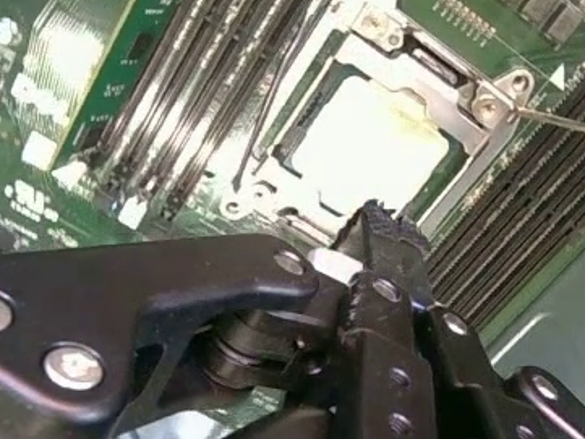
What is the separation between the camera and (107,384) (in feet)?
0.228

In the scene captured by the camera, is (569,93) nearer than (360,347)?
No

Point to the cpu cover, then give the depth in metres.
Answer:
[467, 91], 0.215 metres

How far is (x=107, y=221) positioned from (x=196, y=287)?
164mm

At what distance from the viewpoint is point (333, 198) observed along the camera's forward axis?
9.01 inches

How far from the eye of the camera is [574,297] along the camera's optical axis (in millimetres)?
230

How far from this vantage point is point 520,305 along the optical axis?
0.248 metres

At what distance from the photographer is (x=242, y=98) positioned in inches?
8.75

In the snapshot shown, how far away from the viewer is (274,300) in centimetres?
10.6

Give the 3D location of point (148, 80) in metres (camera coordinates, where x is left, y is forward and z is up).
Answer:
(0.047, 0.220, 0.045)

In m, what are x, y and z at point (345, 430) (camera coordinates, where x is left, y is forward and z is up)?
(-0.007, 0.076, -0.026)

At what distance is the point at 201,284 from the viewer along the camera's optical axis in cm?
9.5

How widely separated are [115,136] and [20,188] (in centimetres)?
4.7

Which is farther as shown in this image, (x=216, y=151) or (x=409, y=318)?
(x=216, y=151)

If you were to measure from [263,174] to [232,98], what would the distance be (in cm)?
2.7

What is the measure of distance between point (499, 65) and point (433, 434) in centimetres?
16.1

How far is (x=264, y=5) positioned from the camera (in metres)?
0.210

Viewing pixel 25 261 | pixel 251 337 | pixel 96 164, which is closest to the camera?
pixel 25 261
